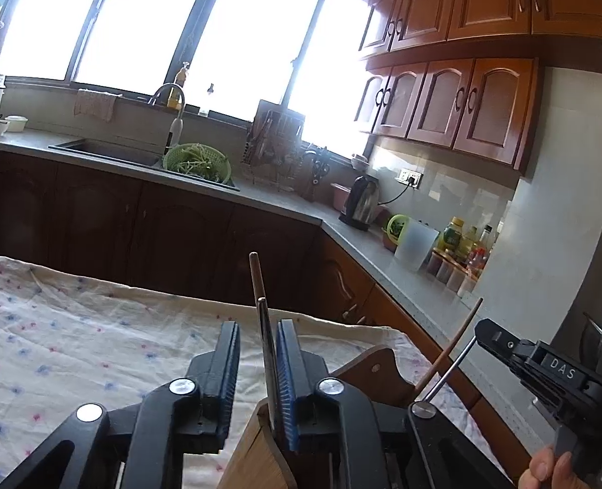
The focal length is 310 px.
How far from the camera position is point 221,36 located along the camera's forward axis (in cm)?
146.1

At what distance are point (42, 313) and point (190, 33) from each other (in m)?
1.746

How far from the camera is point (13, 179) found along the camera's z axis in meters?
0.760

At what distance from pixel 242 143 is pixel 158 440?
5.313 ft

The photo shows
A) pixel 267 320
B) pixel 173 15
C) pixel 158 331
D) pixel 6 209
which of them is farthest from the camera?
pixel 173 15

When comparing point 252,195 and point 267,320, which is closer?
point 267,320

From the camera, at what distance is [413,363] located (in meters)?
0.525

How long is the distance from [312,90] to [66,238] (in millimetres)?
1596

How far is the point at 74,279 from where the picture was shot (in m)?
0.349

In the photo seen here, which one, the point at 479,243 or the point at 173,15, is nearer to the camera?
the point at 479,243

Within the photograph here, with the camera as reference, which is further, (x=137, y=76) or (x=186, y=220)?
(x=137, y=76)

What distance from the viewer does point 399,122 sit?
134.0 centimetres

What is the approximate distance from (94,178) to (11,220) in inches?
17.09

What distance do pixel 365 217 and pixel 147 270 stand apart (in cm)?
96.2

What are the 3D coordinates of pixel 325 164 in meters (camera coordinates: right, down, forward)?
(0.130, -0.412, 1.545)

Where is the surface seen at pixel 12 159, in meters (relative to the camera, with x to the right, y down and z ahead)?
(-1.060, -0.339, 0.731)

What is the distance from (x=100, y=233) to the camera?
982 mm

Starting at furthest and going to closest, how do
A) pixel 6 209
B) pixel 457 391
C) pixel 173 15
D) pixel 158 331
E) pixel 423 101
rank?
pixel 173 15, pixel 423 101, pixel 6 209, pixel 457 391, pixel 158 331

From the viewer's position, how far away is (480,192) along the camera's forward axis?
116.1 cm

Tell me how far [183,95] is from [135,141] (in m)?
0.352

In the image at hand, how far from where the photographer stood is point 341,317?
0.973 meters

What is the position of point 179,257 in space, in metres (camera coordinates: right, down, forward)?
(-0.471, 0.049, 1.128)

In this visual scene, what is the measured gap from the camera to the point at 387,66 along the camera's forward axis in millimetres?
1460
